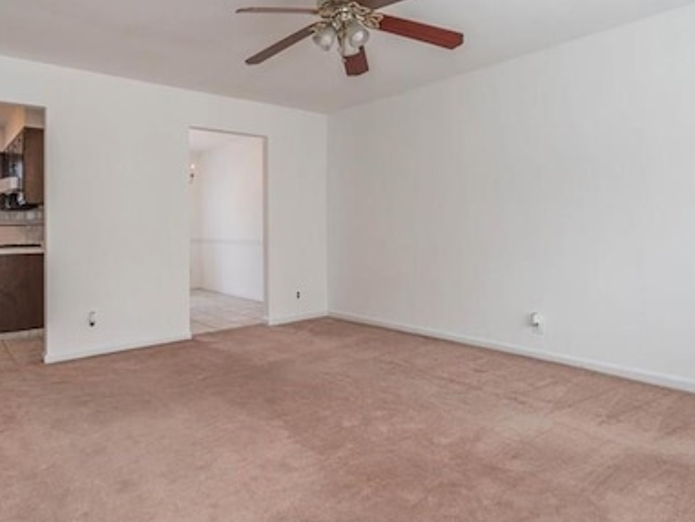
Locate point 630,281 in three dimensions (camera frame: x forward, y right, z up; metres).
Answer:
(3.78, 2.02, -0.14)

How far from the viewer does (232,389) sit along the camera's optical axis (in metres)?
3.42

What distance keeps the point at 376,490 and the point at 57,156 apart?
366 cm

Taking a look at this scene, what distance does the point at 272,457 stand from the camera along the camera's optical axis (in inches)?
95.2

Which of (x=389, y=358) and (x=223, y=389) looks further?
(x=389, y=358)

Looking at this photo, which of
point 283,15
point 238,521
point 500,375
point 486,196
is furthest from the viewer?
point 486,196

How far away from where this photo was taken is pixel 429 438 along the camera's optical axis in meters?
2.68

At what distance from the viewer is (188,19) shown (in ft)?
10.4

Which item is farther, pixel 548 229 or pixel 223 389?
pixel 548 229

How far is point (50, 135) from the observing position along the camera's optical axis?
13.0 feet

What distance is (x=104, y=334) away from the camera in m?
4.36

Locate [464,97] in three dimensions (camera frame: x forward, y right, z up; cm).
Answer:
(468, 108, 153)

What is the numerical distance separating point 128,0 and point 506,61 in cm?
305

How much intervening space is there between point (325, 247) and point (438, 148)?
1972mm

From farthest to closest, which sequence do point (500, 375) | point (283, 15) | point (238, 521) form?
point (500, 375), point (283, 15), point (238, 521)

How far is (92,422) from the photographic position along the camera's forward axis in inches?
110

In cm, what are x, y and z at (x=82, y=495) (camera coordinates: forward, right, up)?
(203, -109, -96)

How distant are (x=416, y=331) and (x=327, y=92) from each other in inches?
103

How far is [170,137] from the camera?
4703mm

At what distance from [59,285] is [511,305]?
3.87 meters

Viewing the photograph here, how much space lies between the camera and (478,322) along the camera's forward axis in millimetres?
4708

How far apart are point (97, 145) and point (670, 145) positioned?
4464 millimetres

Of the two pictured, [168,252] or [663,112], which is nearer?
[663,112]
